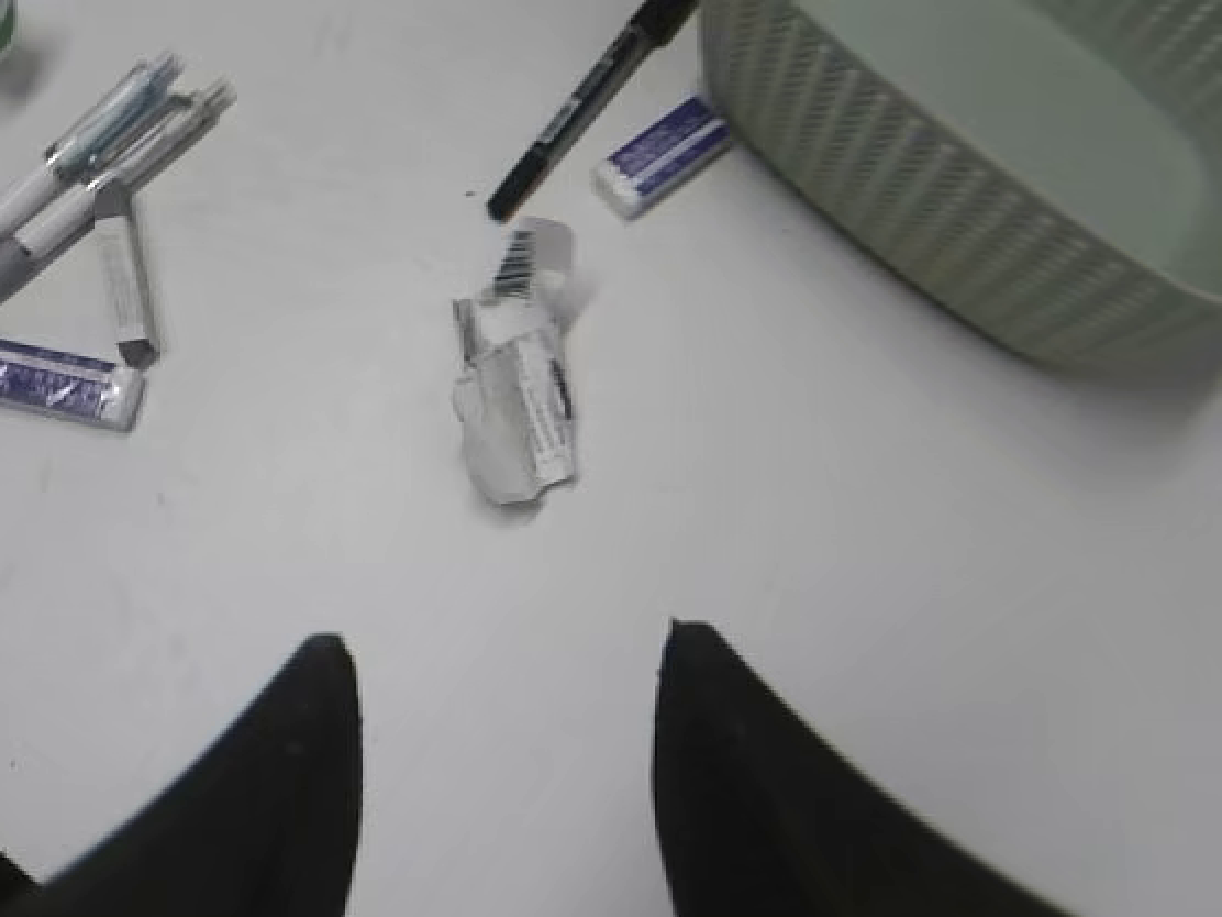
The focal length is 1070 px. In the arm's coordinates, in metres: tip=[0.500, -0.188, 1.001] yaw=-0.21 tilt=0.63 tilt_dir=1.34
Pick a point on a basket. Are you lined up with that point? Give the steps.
Basket: at (917, 122)
Going straight down, the gripper lands at: (489, 708)
Error right in the image ≈ 0.119 m
Error up in the image ≈ 0.158 m
Image right, in the arm's axes = (cos(yaw), sin(yaw)) = (cos(-0.21), sin(-0.21)) = (0.978, -0.208)
Image up, in the arm's axes = (-sin(yaw), cos(yaw)) = (0.208, 0.978)
Move = error right · image right + error up · image up = 0.119 · (0.978, -0.208) + 0.158 · (0.208, 0.978) = (0.149, 0.130) m
Target = tip + move = (0.500, -0.188) + (0.149, 0.130) = (0.649, -0.058) m
Distance to move = √(0.149² + 0.130²) = 0.198 m
Lined up (within 0.02 m)? 0.198 ≥ 0.02, so no
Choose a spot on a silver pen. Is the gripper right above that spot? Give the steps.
Silver pen: at (67, 221)
Going straight down, the gripper lands at: (489, 708)
Error right in the image ≈ -0.142 m
Error up in the image ≈ 0.164 m
Image right, in the arm's axes = (cos(yaw), sin(yaw)) = (cos(-0.21), sin(-0.21)) = (0.978, -0.208)
Image up, in the arm's axes = (-sin(yaw), cos(yaw)) = (0.208, 0.978)
Move = error right · image right + error up · image up = -0.142 · (0.978, -0.208) + 0.164 · (0.208, 0.978) = (-0.105, 0.190) m
Target = tip + move = (0.500, -0.188) + (-0.105, 0.190) = (0.395, 0.002) m
Distance to move = √((-0.105)² + 0.190²) = 0.217 m
Lined up (within 0.02 m)? 0.217 ≥ 0.02, so no
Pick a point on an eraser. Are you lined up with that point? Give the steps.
Eraser: at (667, 155)
Going straight down, the gripper lands at: (489, 708)
Error right in the image ≈ 0.063 m
Error up in the image ≈ 0.189 m
Image right, in the arm's axes = (cos(yaw), sin(yaw)) = (cos(-0.21), sin(-0.21)) = (0.978, -0.208)
Image up, in the arm's axes = (-sin(yaw), cos(yaw)) = (0.208, 0.978)
Move = error right · image right + error up · image up = 0.063 · (0.978, -0.208) + 0.189 · (0.208, 0.978) = (0.101, 0.172) m
Target = tip + move = (0.500, -0.188) + (0.101, 0.172) = (0.601, -0.016) m
Distance to move = √(0.101² + 0.172²) = 0.199 m
Lined up (within 0.02 m)? 0.199 ≥ 0.02, so no
